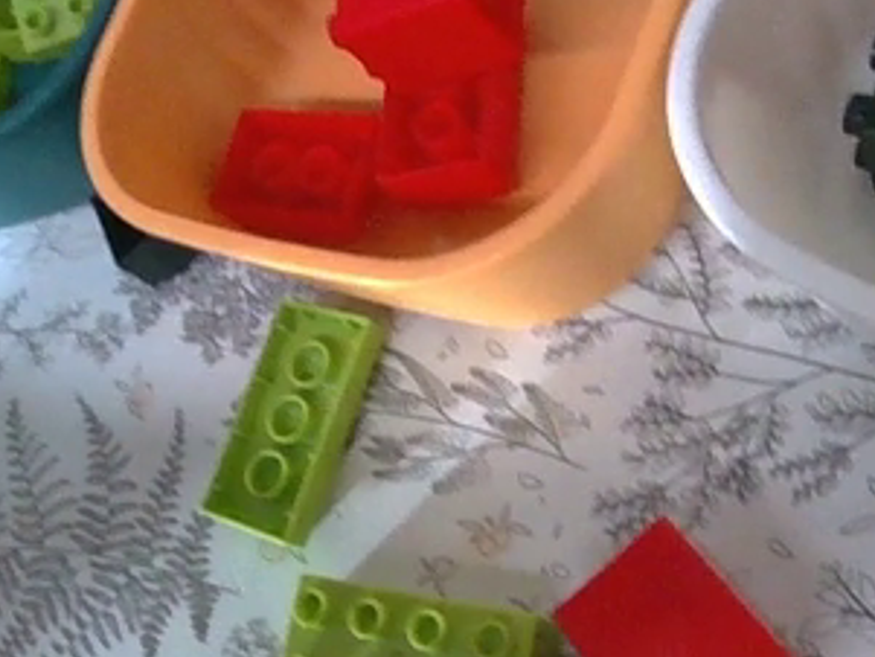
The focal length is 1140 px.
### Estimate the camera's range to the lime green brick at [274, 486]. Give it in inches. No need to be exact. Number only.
12

